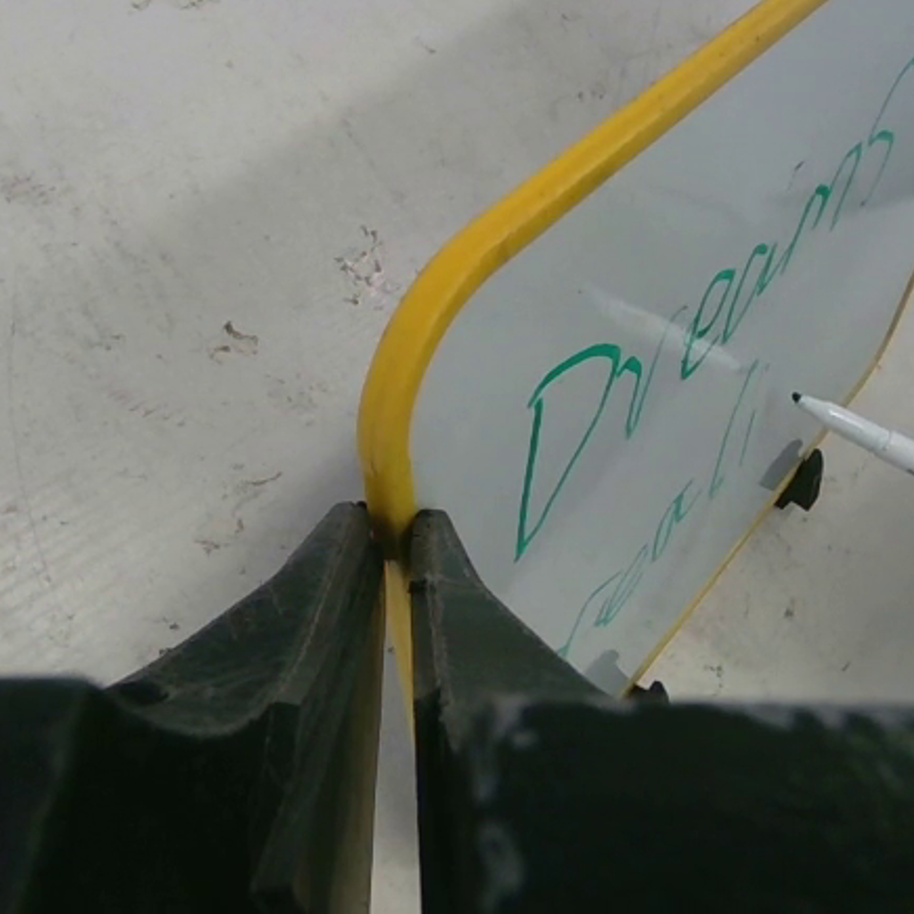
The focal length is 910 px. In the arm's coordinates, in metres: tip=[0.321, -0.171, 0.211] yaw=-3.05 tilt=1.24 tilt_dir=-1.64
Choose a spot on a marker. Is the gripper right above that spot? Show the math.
Marker: pixel (910, 462)
Going straight down, the gripper lands at: (173, 629)
Offset right in the picture ≈ 0.196 m
Offset up in the picture ≈ 0.049 m
Picture right, in the arm's axes = (cos(yaw), sin(yaw)) = (cos(-3.05), sin(-3.05)) = (-0.996, -0.091)
Picture up, in the arm's axes = (-sin(yaw), cos(yaw)) = (0.091, -0.996)
Move = offset right · picture right + offset up · picture up = 0.196 · (-0.996, -0.091) + 0.049 · (0.091, -0.996) = (-0.191, -0.067) m
Target = tip + move = (0.321, -0.171) + (-0.191, -0.067) = (0.130, -0.238) m
Length of the move = √((-0.191)² + (-0.067)²) = 0.202 m
Lined up (within 0.02 m)? 0.202 ≥ 0.02, so no
